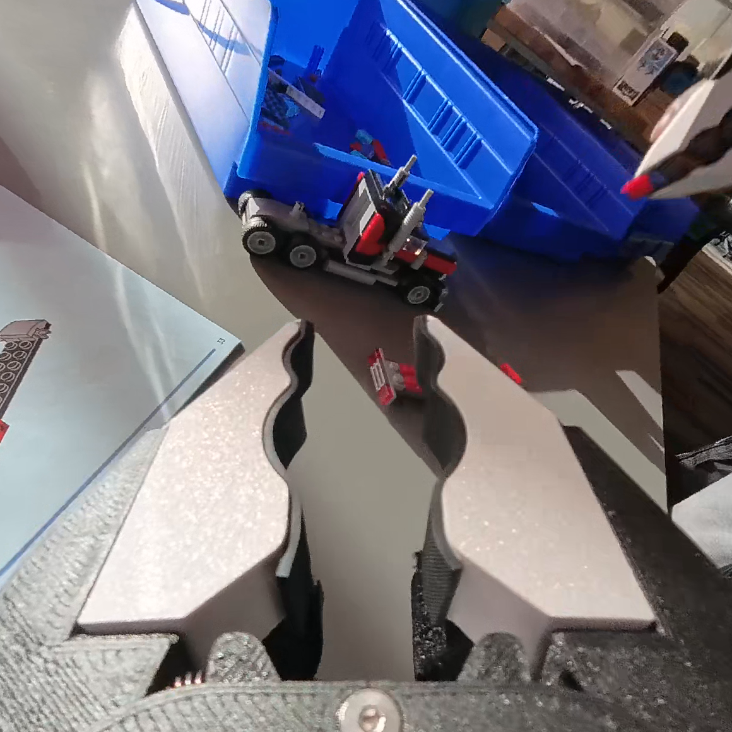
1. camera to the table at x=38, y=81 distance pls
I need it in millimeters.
I'd say 283 millimeters.
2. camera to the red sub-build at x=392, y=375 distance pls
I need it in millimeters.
I'd say 254 millimeters.
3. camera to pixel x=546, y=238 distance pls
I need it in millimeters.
I'd say 492 millimeters.
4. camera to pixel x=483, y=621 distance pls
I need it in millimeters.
I'd say 69 millimeters.
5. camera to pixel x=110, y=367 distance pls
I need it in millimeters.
I'd say 187 millimeters.
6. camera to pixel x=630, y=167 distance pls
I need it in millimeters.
I'd say 547 millimeters.
